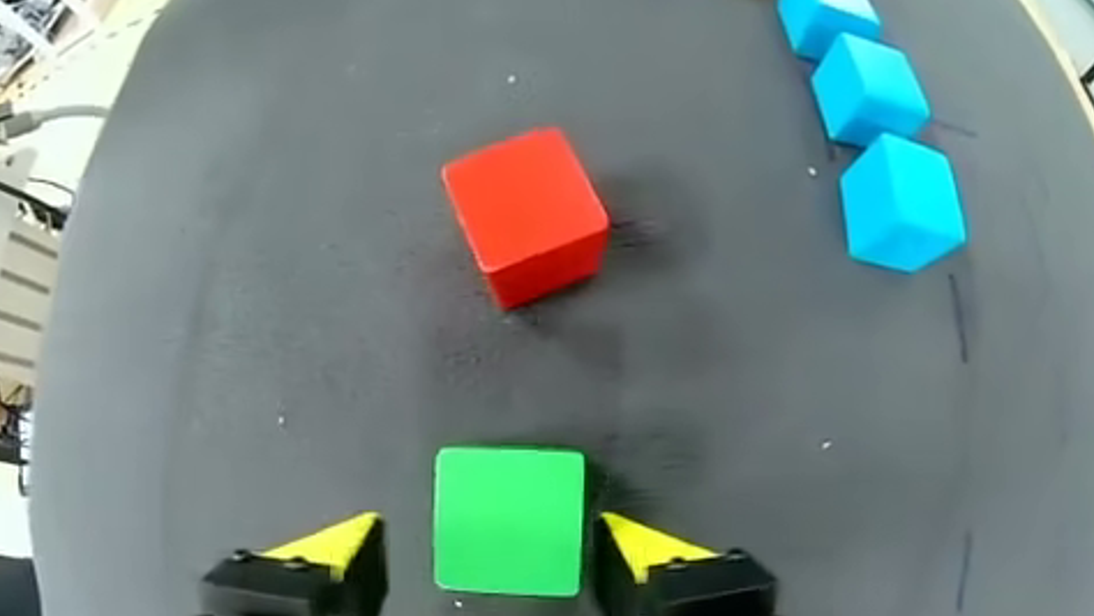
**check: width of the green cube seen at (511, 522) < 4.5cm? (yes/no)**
yes

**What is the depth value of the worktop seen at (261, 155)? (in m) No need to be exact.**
About 0.15m from the camera.

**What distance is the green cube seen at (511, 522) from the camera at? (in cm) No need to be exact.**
The camera is 9cm from the green cube seen at (511, 522).

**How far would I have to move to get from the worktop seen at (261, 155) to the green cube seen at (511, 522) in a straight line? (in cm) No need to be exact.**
It comes to 15cm.

